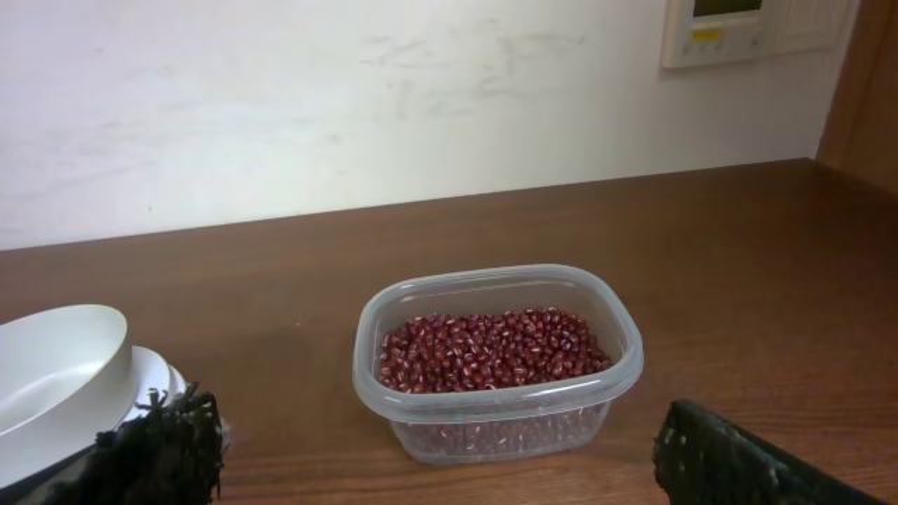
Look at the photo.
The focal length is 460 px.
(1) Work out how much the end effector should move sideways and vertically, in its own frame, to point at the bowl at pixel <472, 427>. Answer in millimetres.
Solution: right by 14 millimetres, down by 115 millimetres
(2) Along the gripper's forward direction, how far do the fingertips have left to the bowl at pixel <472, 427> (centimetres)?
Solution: 11.0 centimetres
